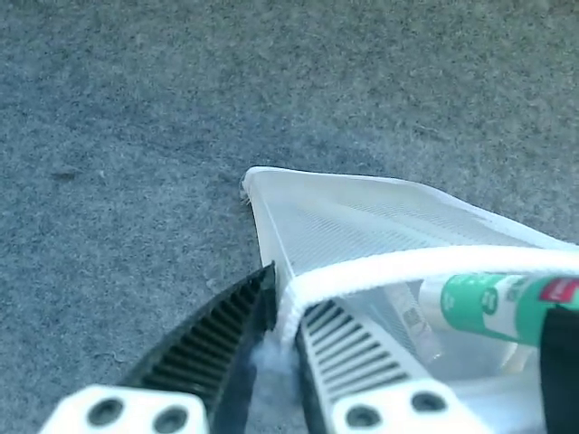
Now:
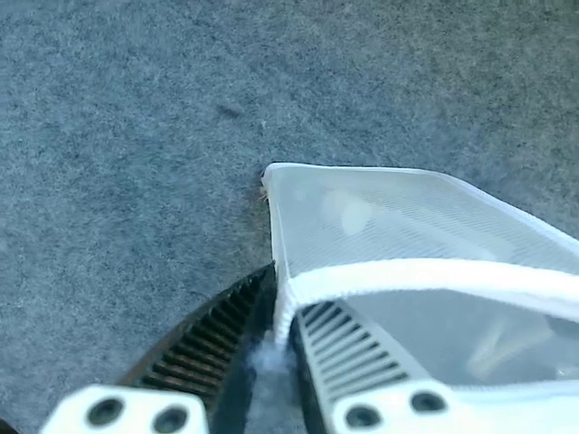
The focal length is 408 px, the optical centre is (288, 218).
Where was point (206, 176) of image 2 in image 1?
[67, 244]
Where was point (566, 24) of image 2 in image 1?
out of view
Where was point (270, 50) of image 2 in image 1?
[81, 104]
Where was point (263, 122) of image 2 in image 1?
[101, 172]
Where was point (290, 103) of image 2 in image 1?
[119, 144]
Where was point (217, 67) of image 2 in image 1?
[38, 139]
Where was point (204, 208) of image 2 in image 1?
[76, 274]
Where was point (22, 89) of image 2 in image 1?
out of view
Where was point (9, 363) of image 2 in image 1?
out of view
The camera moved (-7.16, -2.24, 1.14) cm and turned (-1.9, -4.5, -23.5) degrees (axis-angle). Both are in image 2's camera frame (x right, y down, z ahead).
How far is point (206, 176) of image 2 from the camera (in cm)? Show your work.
Match in image 1: (67, 244)
Lens distortion: small
Without the rotation = (67, 244) rotated by (1.9, 4.5, 23.5) degrees = (116, 149)
Parallax in x = 116 - 206 = -90 px
Pixels from centre = 116 - 288 = -172 px
Depth = (focal length * move right - pixels from centre * move ahead) / parallax = (408 * (-7.16) - (-172) * 1.14) / (-90) = (-2921.28 - (-196.08)) / (-90) = -2725.2 / (-90) = 30.3 cm
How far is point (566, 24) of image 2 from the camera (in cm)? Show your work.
Match in image 1: out of view, so can't triangulate
Depth ~ 31.4 cm
